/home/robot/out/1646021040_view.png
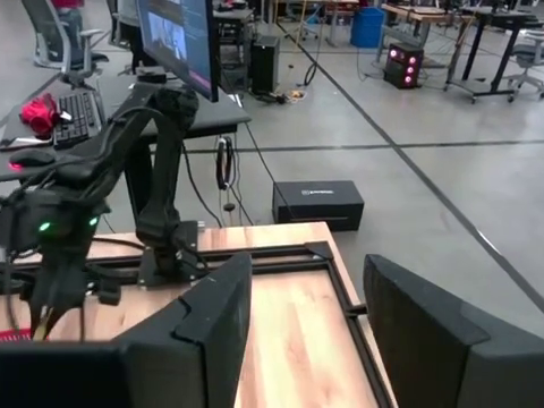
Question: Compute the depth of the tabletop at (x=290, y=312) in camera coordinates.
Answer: 0.77 meters

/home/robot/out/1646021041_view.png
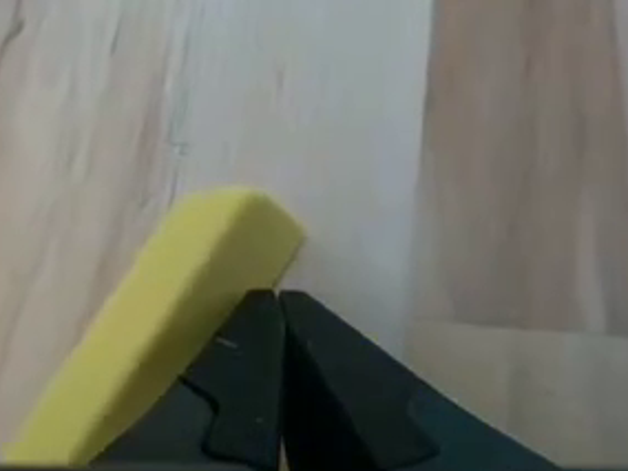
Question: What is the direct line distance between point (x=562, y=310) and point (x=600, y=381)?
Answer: 0.01 meters

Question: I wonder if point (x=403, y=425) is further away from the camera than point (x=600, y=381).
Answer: nope

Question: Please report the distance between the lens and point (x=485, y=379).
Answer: 0.10 meters

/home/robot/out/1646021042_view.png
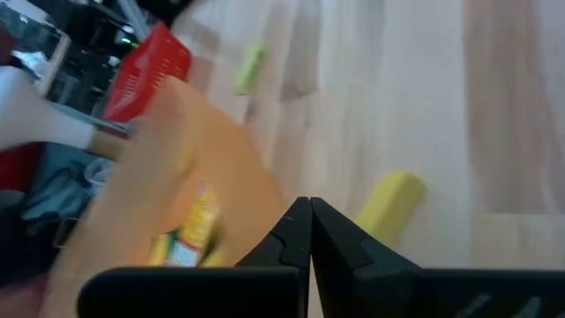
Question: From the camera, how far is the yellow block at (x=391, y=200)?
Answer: 0.13 meters

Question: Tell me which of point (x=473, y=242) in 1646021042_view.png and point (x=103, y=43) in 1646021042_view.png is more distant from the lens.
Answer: point (x=103, y=43) in 1646021042_view.png

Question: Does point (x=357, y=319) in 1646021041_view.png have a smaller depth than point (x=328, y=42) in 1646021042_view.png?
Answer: yep

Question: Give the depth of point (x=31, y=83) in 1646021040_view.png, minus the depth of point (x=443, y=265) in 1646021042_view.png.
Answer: 3.89 meters

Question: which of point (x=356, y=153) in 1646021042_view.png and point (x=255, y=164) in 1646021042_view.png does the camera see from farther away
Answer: point (x=255, y=164) in 1646021042_view.png

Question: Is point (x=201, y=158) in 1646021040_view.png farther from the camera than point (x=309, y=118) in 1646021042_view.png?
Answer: yep

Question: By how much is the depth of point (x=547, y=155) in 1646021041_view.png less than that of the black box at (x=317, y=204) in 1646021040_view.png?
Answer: 2.05 meters

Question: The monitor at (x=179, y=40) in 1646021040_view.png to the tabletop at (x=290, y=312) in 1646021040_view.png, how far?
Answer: 0.82 meters

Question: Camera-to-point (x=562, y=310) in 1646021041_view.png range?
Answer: 0.10 meters

